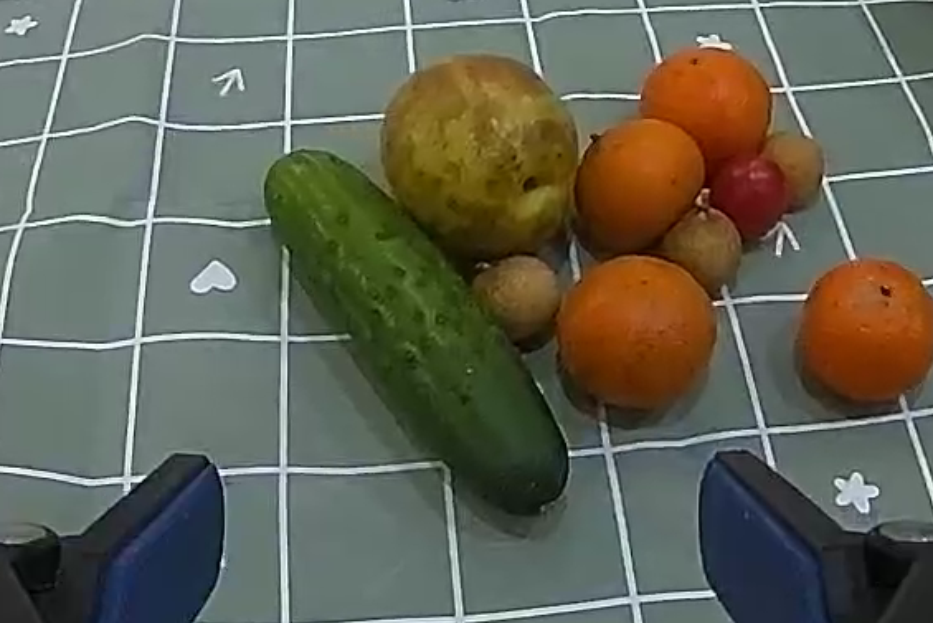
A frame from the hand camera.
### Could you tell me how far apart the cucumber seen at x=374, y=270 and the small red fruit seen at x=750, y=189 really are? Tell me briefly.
It comes to 12.7 centimetres.

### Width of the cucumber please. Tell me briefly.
I'd put it at 3.8 centimetres.

